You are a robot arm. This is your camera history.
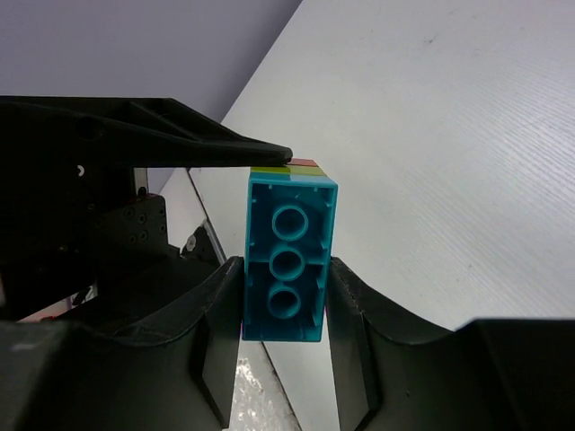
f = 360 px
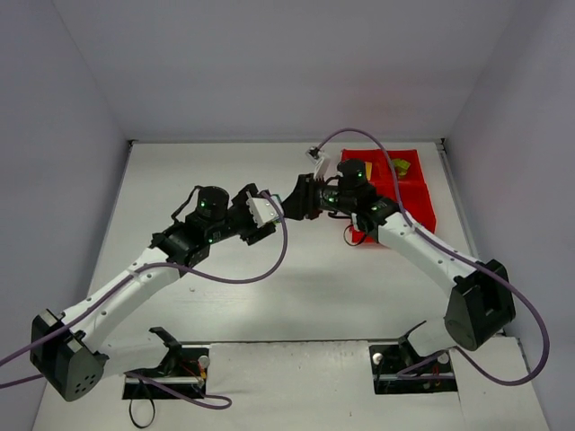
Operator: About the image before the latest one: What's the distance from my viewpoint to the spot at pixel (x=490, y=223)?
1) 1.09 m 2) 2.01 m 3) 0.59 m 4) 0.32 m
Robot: 4)
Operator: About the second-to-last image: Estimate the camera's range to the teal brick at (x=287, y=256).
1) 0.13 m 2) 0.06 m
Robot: 1)
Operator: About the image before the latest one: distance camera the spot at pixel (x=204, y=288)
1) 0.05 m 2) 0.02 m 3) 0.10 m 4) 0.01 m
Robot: 3)
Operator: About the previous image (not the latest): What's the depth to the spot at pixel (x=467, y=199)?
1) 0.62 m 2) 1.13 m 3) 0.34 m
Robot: 3)
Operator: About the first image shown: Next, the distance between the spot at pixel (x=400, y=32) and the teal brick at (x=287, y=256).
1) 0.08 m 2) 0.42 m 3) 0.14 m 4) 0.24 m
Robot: 2)
